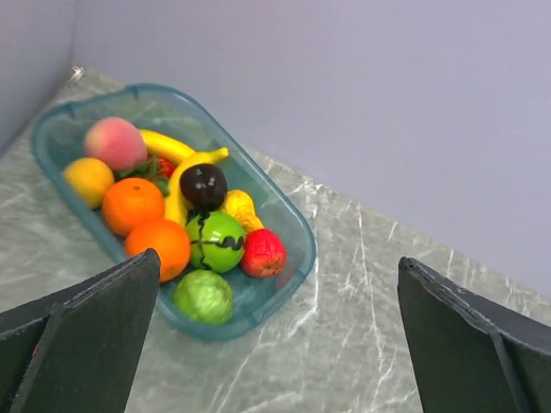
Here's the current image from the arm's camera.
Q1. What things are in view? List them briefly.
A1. Teal container, assorted toy fruits and vegetables, marbled surface, pale wall, gripper fingers

Q2. Depth order question: does the fruit at pixel 216,238 come after the surface at 109,70 going away from the camera? True or false?
A2. false

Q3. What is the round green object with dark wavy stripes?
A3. A toy watermelon

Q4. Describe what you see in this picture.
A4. A translucent teal container full of colorful play fruits and vegetables sits on a gray marbled surface beside a plain pale wall, with two dark gripper fingers at the edges of the view.

Q5. Give me the range from the camera to the surface at 440,245. Round it. Reply in plain English.
A5. Looks like 86 cm.

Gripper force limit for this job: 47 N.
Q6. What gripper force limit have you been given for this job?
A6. 47 N

Q7. Compare the depth of the surface at 189,196 and the surface at 347,93. Which is farther? Reply in plain English.
A7. The farther one is the surface at 347,93.

Q8. Please tell me the depth of the tray at pixel 50,132 as seen from the camera. Round it. Reply in plain English.
A8. Around 51 cm.

